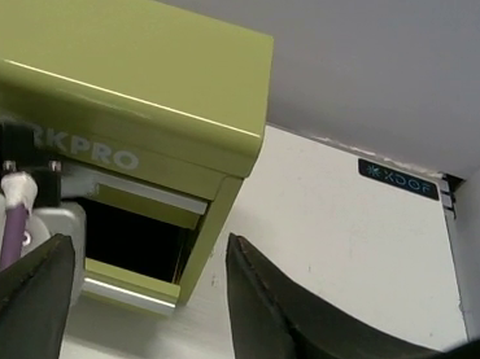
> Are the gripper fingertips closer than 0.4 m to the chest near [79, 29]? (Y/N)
Y
